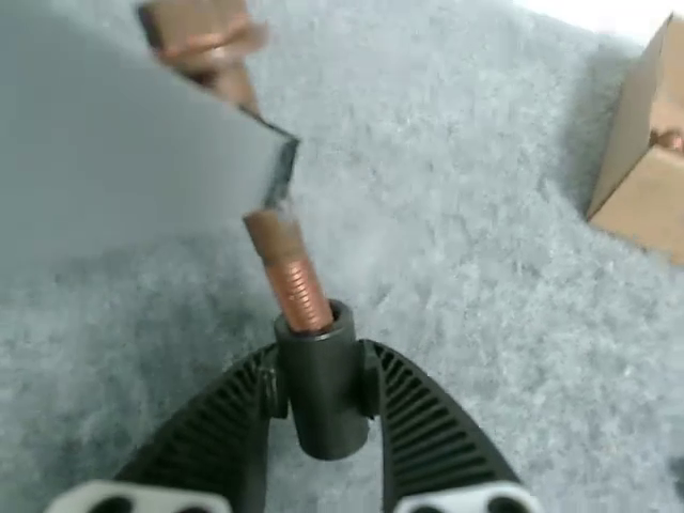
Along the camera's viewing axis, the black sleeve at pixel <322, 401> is 0.113 m out.
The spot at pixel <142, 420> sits 0.180 m from the camera.
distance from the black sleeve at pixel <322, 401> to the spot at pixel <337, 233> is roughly 0.149 m
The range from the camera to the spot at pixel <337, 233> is 0.255 m.
